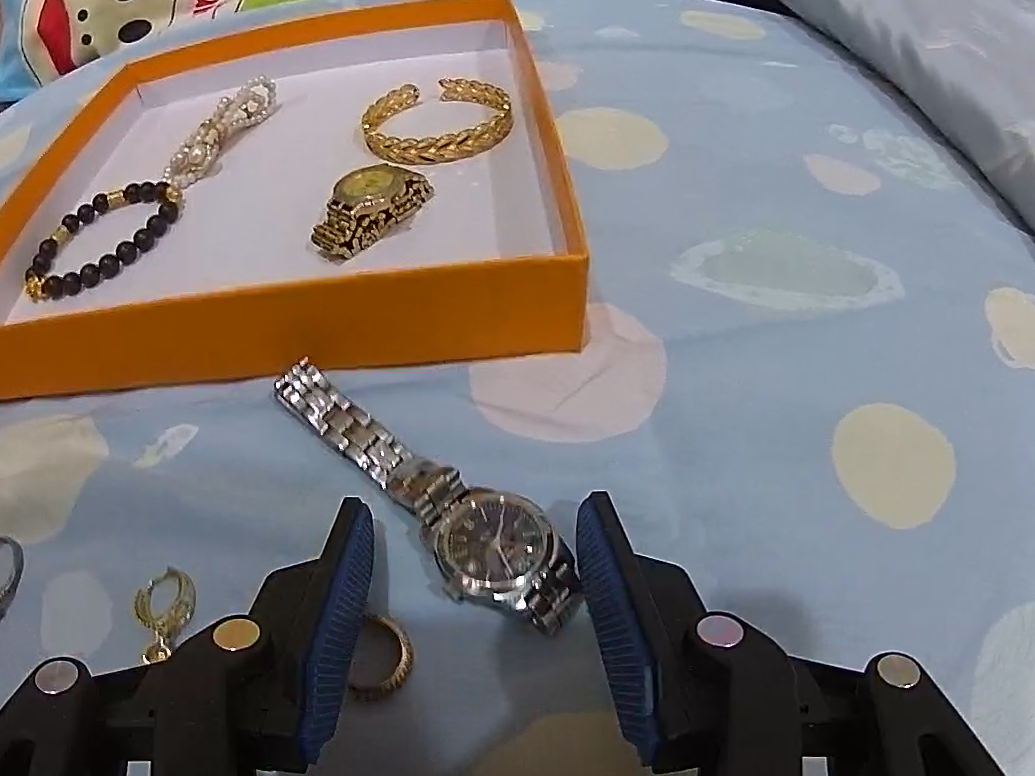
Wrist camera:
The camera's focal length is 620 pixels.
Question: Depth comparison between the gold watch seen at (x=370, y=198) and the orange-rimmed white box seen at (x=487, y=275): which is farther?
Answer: The gold watch, I'd say.

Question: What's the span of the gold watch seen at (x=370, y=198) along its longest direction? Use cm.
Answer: 3.8 cm, roughly.

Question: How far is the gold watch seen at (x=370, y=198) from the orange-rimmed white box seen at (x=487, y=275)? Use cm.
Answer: Somewhere around 6.6 cm.

